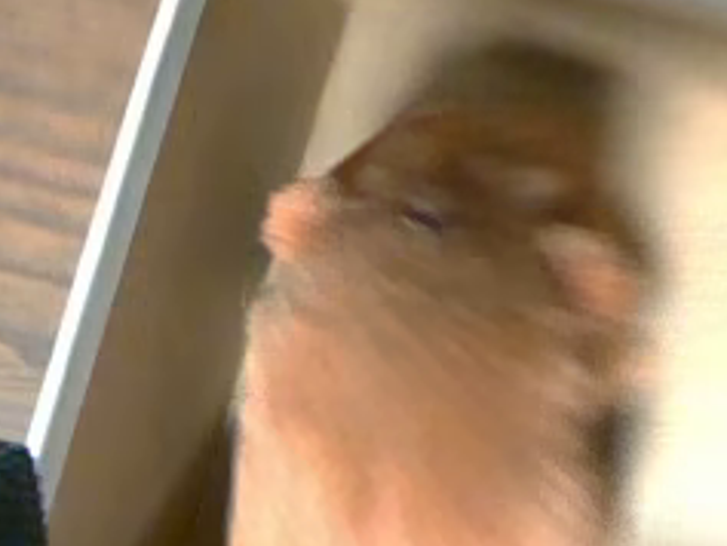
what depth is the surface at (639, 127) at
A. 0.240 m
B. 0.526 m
A.
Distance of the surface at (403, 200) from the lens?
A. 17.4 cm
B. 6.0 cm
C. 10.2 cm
A.
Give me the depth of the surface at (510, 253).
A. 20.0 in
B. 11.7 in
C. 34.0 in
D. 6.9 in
D.
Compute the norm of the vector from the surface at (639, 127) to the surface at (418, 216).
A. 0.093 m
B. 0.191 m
A.
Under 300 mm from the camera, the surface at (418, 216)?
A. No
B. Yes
B.
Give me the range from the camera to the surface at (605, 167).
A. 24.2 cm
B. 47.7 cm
A.
